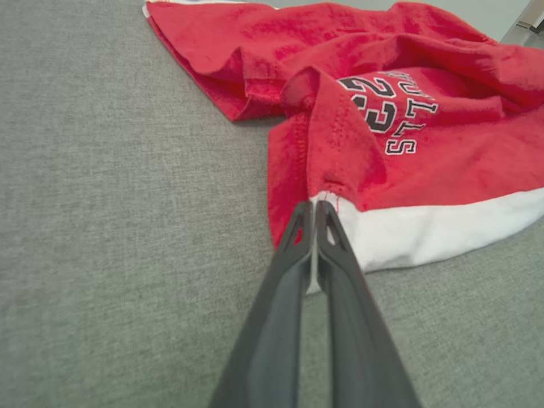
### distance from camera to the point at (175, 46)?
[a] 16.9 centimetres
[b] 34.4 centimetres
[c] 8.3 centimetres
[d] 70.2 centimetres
a

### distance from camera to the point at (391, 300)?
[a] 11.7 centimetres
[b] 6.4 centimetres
a

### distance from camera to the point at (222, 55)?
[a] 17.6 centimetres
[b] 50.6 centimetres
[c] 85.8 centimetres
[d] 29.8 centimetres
a

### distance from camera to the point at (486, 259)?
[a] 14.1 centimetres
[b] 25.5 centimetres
a

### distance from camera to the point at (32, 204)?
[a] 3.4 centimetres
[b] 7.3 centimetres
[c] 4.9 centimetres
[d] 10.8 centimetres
d

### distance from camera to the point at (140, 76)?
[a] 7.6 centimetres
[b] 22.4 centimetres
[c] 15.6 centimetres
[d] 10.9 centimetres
c

